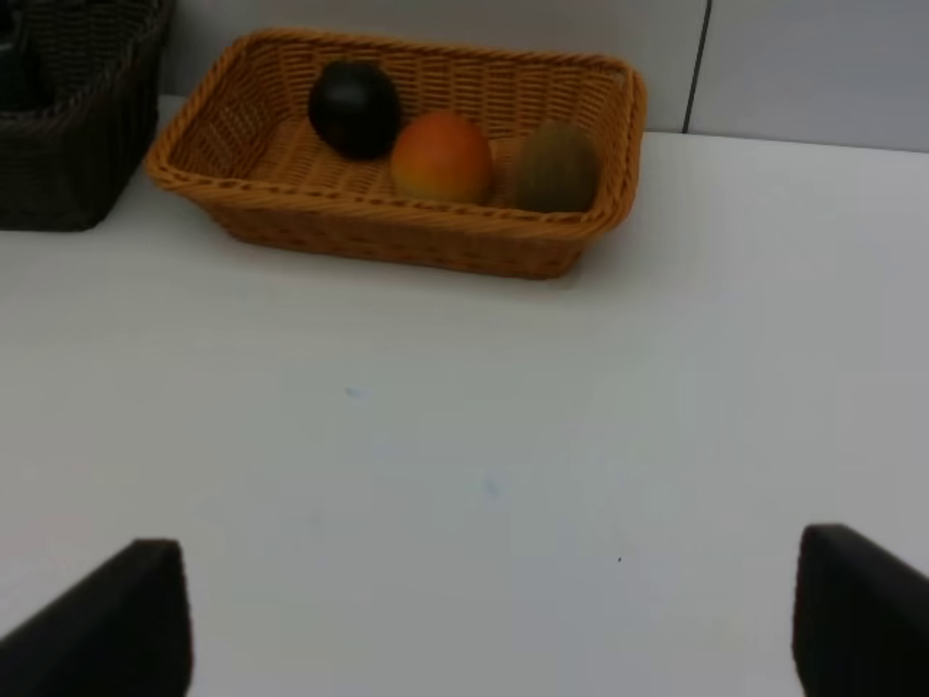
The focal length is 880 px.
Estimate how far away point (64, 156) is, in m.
0.539
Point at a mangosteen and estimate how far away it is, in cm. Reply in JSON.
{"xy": [354, 109], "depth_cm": 59.5}
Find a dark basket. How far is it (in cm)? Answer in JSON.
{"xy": [71, 131], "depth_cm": 52.7}
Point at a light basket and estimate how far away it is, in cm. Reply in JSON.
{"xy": [392, 240], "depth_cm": 53.6}
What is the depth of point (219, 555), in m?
0.422
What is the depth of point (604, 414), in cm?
47.9
